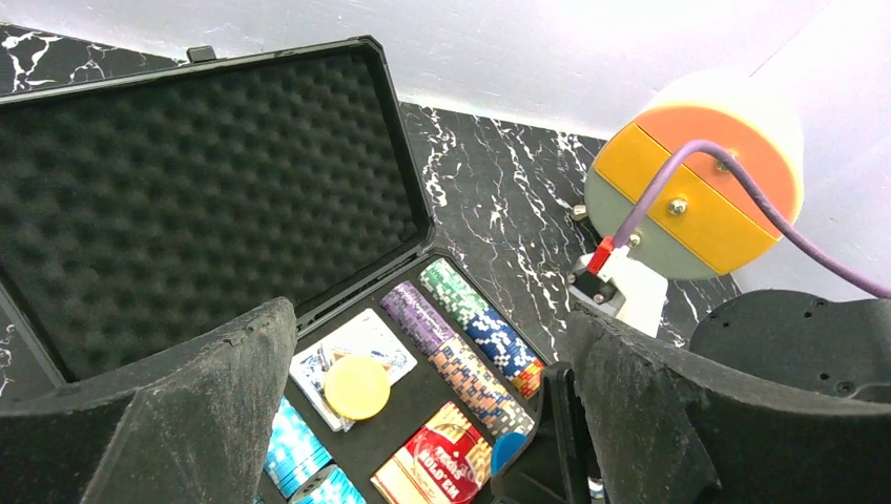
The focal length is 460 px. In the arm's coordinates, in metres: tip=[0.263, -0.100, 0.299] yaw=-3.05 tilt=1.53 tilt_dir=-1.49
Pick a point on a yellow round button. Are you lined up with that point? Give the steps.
Yellow round button: at (357, 382)
Going straight down, the gripper lands at: (309, 458)
Gap right in the image ≈ 0.026 m
Gap up in the image ≈ 0.056 m
Image right, in the arm's axes = (cos(yaw), sin(yaw)) = (cos(-3.05), sin(-3.05)) = (-0.996, -0.091)
Image up, in the arm's axes = (-sin(yaw), cos(yaw)) = (0.091, -0.996)
Move = gap right * image right + gap up * image up = 0.026 * (-0.996, -0.091) + 0.056 * (0.091, -0.996) = (-0.021, -0.058) m
New position = tip + move = (0.263, -0.100) + (-0.021, -0.058) = (0.242, -0.158) m
Length of the move = sqrt((-0.021)^2 + (-0.058)^2) = 0.062 m
Lined up (within 0.02 m)? 0.062 >= 0.02, so no
